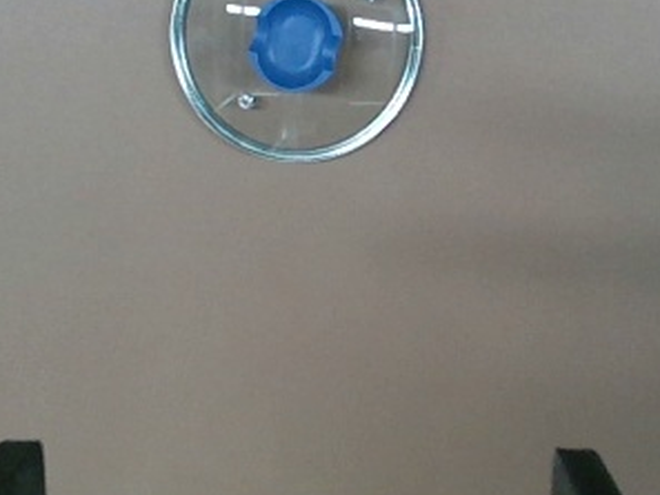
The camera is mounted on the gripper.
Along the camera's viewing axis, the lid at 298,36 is 529mm out.
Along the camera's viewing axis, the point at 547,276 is 637mm out.
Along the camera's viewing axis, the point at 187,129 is 604mm out.
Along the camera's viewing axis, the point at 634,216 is 624mm out.
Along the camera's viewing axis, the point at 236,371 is 658mm out.
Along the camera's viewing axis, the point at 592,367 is 659mm out.
